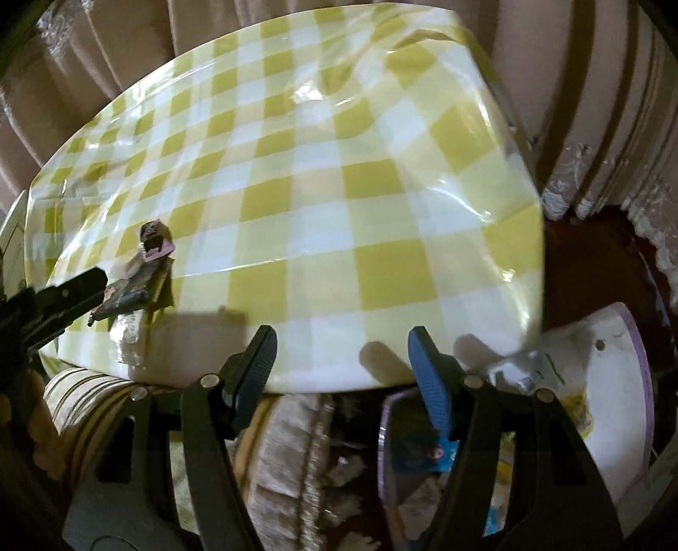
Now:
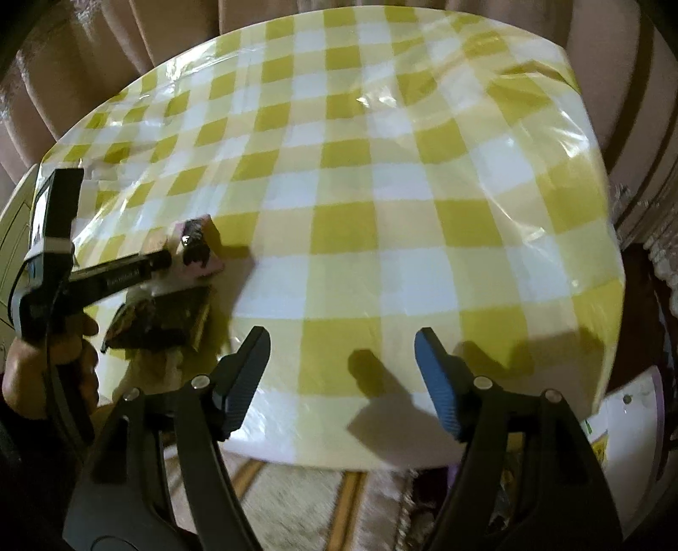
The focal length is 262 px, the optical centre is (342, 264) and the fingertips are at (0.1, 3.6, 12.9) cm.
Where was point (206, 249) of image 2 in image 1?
[160, 238]
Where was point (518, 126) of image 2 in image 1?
[411, 88]
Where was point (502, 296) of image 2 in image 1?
[399, 233]
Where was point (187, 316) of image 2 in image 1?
[148, 281]
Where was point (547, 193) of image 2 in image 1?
[440, 139]
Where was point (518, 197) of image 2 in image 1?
[418, 149]
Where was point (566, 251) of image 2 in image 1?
[468, 187]
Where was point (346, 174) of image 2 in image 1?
[273, 159]
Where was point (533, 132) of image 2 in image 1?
[424, 89]
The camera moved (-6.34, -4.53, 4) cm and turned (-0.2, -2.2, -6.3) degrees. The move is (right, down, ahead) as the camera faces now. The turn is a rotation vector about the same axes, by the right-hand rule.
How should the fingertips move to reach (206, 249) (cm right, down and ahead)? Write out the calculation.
In image 1: (160, 238)
Lens distortion: too large to triangulate
Depth by eye ≈ 20.6 cm
Right of the camera ≈ -11.9 cm
Down from the camera ≈ -1.3 cm
Offset = (right, down, depth) - fingertips = (-11.9, -1.3, 20.6) - (0.1, 3.6, 12.9) = (-12.0, -4.9, 7.7) cm
Between the fingers? no
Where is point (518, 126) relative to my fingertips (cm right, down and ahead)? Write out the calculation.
In image 1: (411, 88)
Lens distortion: too large to triangulate
Depth by eye ≈ 17.9 cm
Right of the camera ≈ 16.5 cm
Down from the camera ≈ -12.9 cm
Offset = (right, down, depth) - fingertips = (16.5, -12.9, 17.9) - (0.1, 3.6, 12.9) = (16.4, -16.5, 5.0) cm
Between the fingers? no
